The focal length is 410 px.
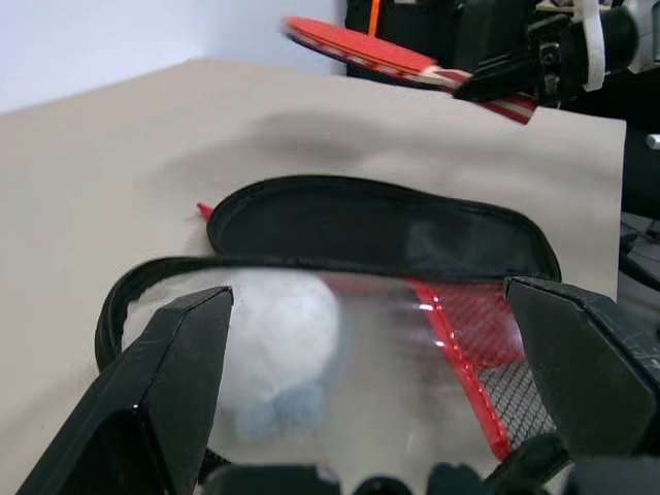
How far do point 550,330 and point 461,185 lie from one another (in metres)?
0.326

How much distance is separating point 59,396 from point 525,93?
397mm

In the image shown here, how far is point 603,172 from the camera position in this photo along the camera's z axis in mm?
425

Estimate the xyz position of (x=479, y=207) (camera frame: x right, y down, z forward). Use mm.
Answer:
(128, -37, 343)

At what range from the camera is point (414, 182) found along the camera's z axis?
1.283ft

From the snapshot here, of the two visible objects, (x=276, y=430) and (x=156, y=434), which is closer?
(x=156, y=434)

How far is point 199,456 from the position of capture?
0.074 m

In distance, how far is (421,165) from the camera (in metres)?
0.418

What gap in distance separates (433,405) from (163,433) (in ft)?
0.569

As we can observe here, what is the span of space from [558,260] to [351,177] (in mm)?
189

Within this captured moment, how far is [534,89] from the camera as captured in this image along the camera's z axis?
33.4cm

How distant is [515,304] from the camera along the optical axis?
10.0 cm

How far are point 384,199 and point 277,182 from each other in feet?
0.318

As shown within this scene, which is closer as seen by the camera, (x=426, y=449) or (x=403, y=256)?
(x=426, y=449)

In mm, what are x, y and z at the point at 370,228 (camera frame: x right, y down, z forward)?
(33, -18, 324)

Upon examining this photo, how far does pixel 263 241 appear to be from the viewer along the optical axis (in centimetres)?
29.9

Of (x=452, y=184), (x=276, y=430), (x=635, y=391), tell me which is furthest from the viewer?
(x=452, y=184)

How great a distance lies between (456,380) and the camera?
0.215m

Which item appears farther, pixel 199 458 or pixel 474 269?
pixel 474 269

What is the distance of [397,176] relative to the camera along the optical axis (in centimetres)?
39.9

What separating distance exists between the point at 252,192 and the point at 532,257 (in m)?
0.231

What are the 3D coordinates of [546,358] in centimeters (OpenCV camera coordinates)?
(4.6, 2.3, 8.5)

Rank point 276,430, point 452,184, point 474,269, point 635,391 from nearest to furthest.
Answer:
point 635,391 < point 276,430 < point 474,269 < point 452,184
